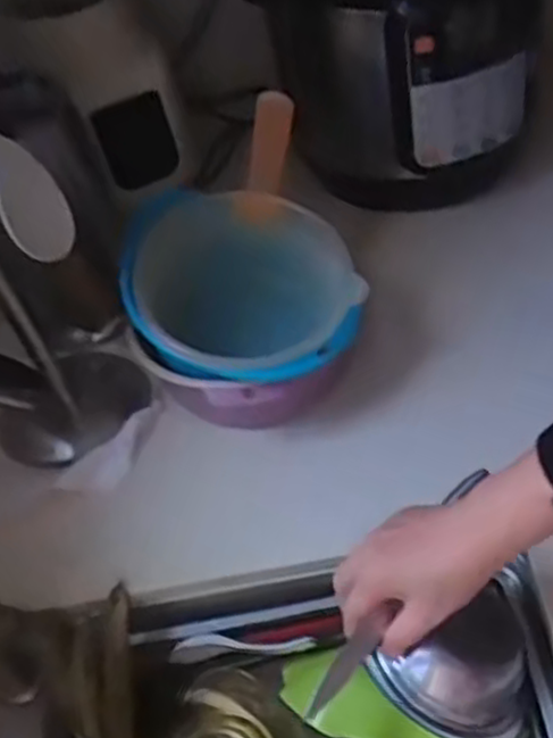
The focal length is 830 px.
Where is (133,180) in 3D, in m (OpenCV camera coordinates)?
(-0.161, -0.214, 1.031)

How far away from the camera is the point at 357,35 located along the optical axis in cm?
84.5

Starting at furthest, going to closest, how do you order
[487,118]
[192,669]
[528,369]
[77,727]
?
[528,369]
[487,118]
[192,669]
[77,727]

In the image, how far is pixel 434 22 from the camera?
0.815 metres

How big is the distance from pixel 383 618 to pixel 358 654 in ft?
0.123

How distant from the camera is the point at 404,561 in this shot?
0.519 metres

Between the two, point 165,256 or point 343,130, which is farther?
point 343,130

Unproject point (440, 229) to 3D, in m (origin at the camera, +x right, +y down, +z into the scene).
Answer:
(0.200, -0.167, 1.014)

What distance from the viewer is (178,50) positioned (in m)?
1.105

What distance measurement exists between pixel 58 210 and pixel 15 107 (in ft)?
0.515

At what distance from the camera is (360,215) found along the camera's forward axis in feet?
3.344

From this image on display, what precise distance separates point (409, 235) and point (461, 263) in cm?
7.6

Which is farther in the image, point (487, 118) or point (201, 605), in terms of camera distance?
point (487, 118)

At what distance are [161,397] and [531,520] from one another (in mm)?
443

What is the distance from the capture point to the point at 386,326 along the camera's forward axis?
1.068m

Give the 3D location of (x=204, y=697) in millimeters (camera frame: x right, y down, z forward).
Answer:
(-59, 269, 662)

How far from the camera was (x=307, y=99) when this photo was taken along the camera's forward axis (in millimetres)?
928

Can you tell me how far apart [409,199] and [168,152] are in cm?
29.4

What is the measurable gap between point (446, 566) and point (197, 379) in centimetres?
30.5

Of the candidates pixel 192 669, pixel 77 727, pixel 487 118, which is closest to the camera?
pixel 77 727

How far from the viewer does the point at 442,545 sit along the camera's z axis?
508mm

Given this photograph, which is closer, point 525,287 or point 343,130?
point 343,130

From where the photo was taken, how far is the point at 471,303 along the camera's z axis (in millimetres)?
1058
